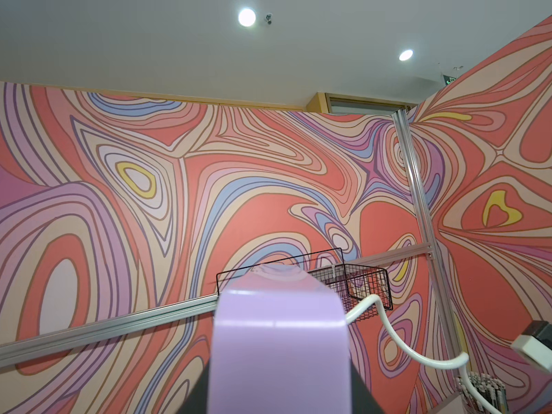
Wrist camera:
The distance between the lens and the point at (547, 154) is 578 mm.
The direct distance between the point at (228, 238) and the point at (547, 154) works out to 834 mm.
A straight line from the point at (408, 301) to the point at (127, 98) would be 1026 mm long.
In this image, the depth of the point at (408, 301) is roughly 799 mm.
